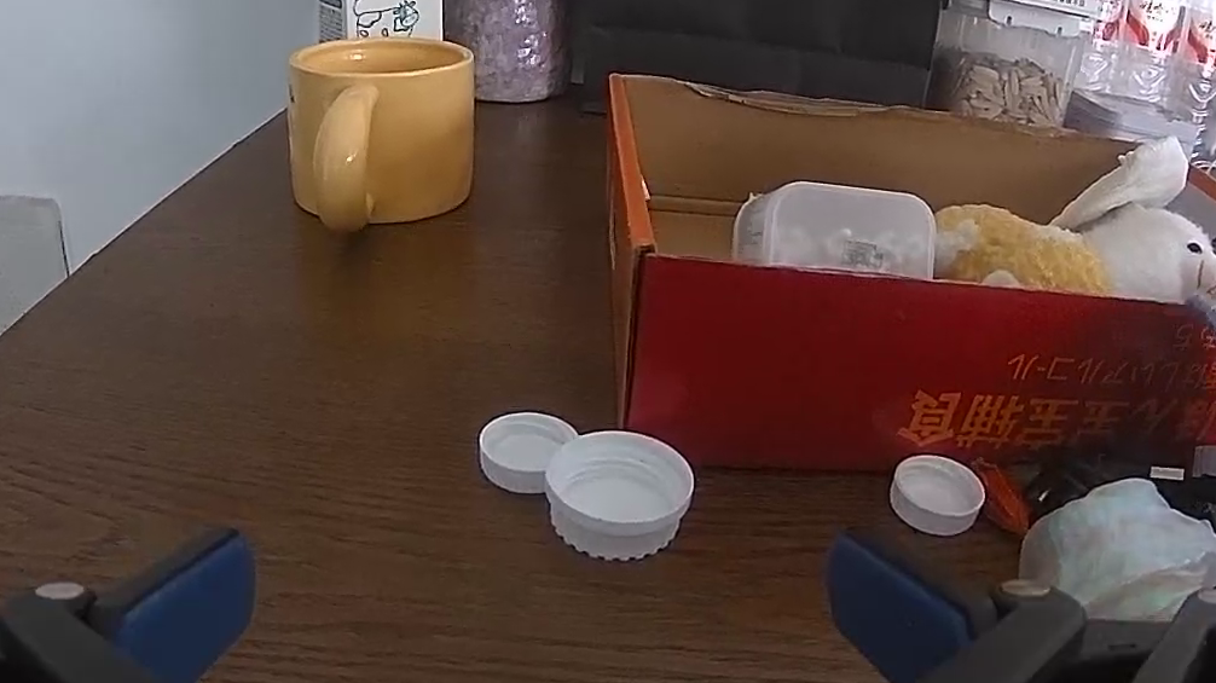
Identify which is larger in the physical world, the small white lid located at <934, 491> or the yellow mug.
Options: the yellow mug | the small white lid
Answer: the yellow mug
To be centred horizontally in the shot, must the plush rabbit move to the right or to the left?
Options: right | left
Answer: left
If the robot picked up the yellow mug, which way would it have to carry it in the image to reach the cardboard box located at <746, 365>, down or up?
Options: down | up
Answer: down
When the yellow mug is moved to the cardboard box located at <746, 365>, does it go right or left in the photo?
Options: left | right
Answer: right
hey, in this photo is the cardboard box located at <746, 365> on the left or right side of the small white lid?
Options: right | left
Answer: left
